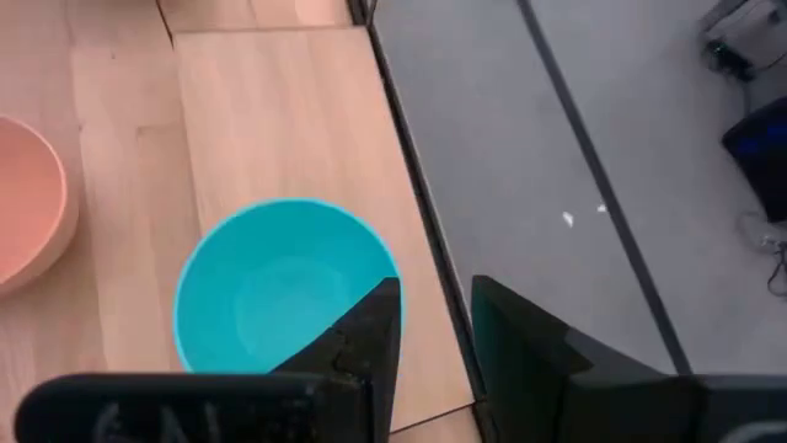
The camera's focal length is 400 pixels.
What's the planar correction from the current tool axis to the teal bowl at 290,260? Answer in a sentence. The alignment correction needed for the teal bowl at 290,260 in the tool frame is 9.4 centimetres left and 8.3 centimetres down.
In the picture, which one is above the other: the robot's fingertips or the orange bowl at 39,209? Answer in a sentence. In the picture, the orange bowl at 39,209 is above the robot's fingertips.
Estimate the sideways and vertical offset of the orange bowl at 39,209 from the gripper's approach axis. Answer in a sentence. The gripper should go 32.7 centimetres left and 5.6 centimetres down.
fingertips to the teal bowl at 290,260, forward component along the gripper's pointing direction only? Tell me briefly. Still 19.0 centimetres.
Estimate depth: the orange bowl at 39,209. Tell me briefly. Approximately 35.0 centimetres.
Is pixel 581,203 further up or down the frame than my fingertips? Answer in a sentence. In the frame, pixel 581,203 appears further up.
